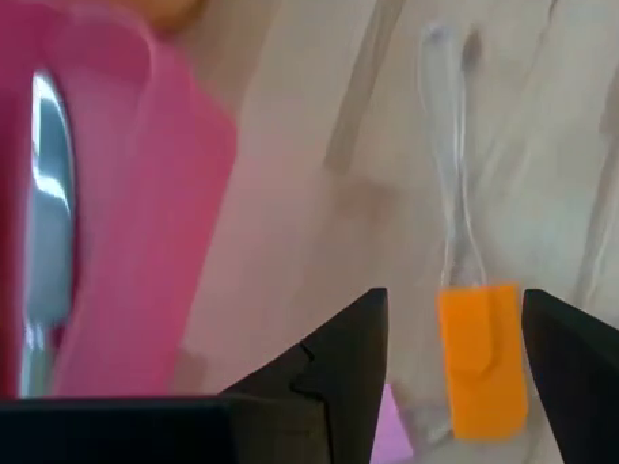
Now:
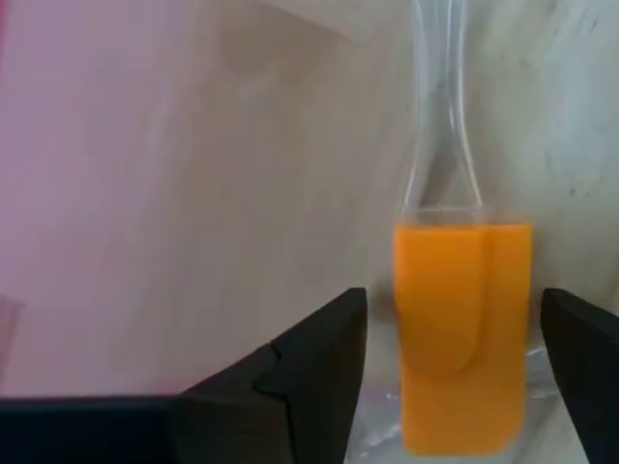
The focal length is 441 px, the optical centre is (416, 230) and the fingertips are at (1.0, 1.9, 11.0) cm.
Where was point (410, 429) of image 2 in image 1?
[456, 419]
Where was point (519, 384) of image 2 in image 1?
[520, 384]
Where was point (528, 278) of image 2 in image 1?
[517, 312]
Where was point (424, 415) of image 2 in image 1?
[463, 409]
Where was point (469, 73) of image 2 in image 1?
[471, 199]
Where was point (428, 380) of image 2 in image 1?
[463, 385]
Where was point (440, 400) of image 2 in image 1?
[474, 393]
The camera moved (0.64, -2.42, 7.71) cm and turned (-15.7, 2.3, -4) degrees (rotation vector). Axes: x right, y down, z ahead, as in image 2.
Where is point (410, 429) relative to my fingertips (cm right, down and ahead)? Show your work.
Match in image 1: (456, 419)
Lens distortion: small
Without the rotation = (456, 419) rotated by (15.7, -2.3, 4) degrees = (428, 289)
Shift in y = 289 - 429 = -140 px
Pixels from centre = 289 - 230 = 59 px
Depth = (focal length * move down - pixels from centre * move ahead) / shift = (441 * (-2.42) - 59 * 7.71) / (-140) = (-1067.22 - 454.89) / (-140) = -1522.11 / (-140) = 10.9 cm
Right of the camera = (x - centre x) * depth / focal length = (410 - 416) * 10.9 / 441 = -0.1 cm
Down from the camera = (y - centre y) * depth / focal length = (429 - 230) * 10.9 / 441 = 4.9 cm
Offset = (right, down, depth) - fingertips = (-0.1, 4.9, 10.9) - (1.0, 1.9, 11.0) = (-1.1, 3.0, -0.1) cm
Between the fingers? no
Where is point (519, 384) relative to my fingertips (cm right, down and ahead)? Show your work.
Match in image 1: (520, 384)
Lens distortion: small
Without the rotation = (520, 384) rotated by (15.7, -2.3, 4) degrees = (490, 262)
Shift in y = 262 - 384 = -122 px
Pixels from centre = 262 - 230 = 32 px
Depth = (focal length * move down - pixels from centre * move ahead) / shift = (441 * (-2.42) - 32 * 7.71) / (-122) = (-1067.22 - 246.72) / (-122) = -1313.94 / (-122) = 10.8 cm
Right of the camera = (x - centre x) * depth / focal length = (519 - 416) * 10.8 / 441 = 2.5 cm
Down from the camera = (y - centre y) * depth / focal length = (384 - 230) * 10.8 / 441 = 3.8 cm
Offset = (right, down, depth) - fingertips = (2.5, 3.8, 10.8) - (1.0, 1.9, 11.0) = (1.5, 1.9, -0.2) cm
Between the fingers? maybe
